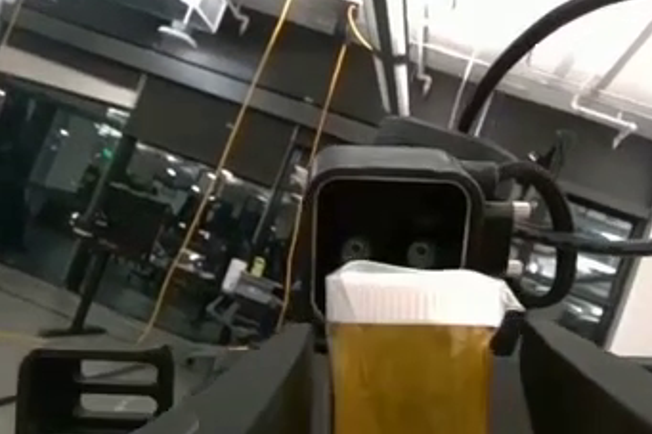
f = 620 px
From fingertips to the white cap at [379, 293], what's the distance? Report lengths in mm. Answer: 19 mm
